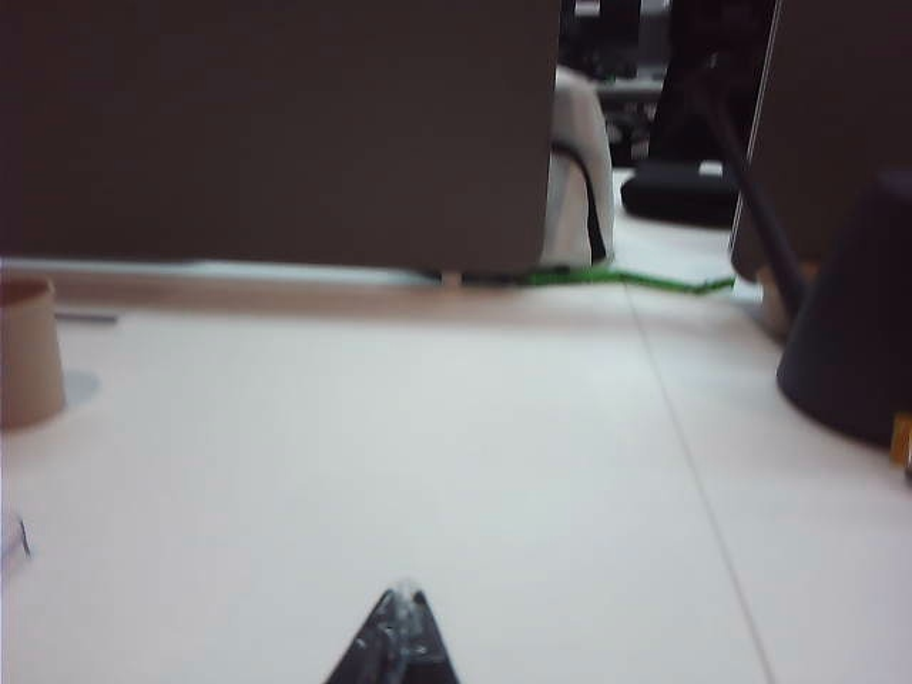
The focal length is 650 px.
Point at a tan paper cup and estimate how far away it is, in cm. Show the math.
Position in the image: (30, 352)
Opposite edges: (32, 278), (32, 422)
Span in the image = 422 - 278 = 144 px
Real span ≈ 10.6 cm
Distance from the camera = focal length × real span / span in the image = 650 × 10.6 / 144 = 47.8 cm
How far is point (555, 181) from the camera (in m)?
0.731
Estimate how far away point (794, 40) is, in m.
0.599
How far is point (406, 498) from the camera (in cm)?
41.3
